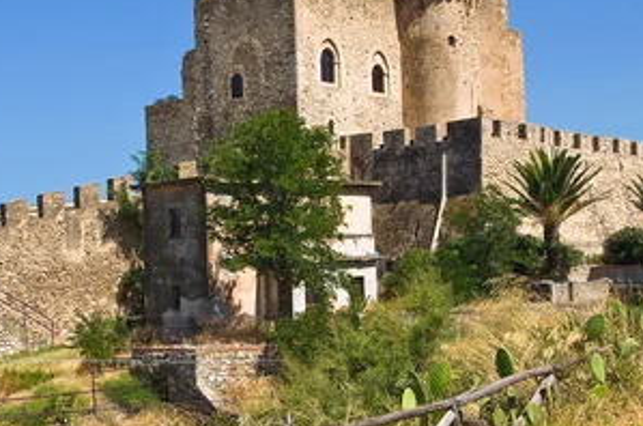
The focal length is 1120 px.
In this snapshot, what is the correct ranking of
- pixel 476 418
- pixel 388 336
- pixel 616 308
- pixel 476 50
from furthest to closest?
pixel 476 50 > pixel 388 336 > pixel 616 308 > pixel 476 418

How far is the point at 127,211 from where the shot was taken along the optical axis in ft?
104

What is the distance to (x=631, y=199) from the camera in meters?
38.2

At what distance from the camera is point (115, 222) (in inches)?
1249

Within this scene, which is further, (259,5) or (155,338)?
(259,5)

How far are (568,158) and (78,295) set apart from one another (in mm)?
13876

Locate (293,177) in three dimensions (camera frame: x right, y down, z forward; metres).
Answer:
(-0.64, -0.81, 25.49)

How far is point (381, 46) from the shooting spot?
38770mm

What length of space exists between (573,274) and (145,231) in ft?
38.1

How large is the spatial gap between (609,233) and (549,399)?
82.1 feet

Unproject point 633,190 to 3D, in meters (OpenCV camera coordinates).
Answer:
(10.39, -0.75, 38.43)

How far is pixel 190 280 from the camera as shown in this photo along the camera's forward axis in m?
27.6

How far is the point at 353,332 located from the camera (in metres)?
21.3

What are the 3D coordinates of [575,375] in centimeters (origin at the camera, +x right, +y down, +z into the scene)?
(280, 180, 1264)

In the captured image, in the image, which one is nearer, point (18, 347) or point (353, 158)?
point (18, 347)

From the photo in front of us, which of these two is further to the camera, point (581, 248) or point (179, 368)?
point (581, 248)

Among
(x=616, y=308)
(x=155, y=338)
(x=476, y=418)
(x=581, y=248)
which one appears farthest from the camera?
(x=581, y=248)

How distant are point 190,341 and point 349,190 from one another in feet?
20.5

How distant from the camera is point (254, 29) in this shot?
36250 mm

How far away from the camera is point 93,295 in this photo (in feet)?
102

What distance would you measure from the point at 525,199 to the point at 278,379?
1068 centimetres

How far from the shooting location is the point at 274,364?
23542mm

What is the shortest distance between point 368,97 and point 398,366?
1984 cm
